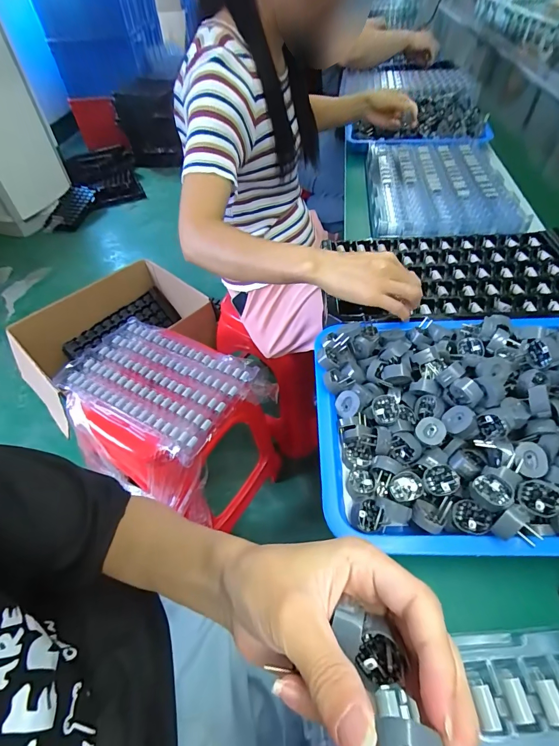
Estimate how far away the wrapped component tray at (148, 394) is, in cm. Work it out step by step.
Edge pixels: (70, 362), (203, 444)
True size ≈ 32.7 cm
Apparent size = sqrt((203 - 70)^2 + (444 - 362)^2) = 156 px
Focal length ≈ 360 px
Distance from the camera = focal length * true size / apparent size = 360 * 32.7 / 156 = 75.5 cm
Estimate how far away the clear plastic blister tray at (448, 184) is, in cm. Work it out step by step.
Edge pixels: (370, 220), (531, 217)
True size ≈ 29.9 cm
Apparent size = sqrt((531 - 370)^2 + (220 - 217)^2) = 161 px
Distance from the camera = focal length * true size / apparent size = 360 * 29.9 / 161 = 66.9 cm
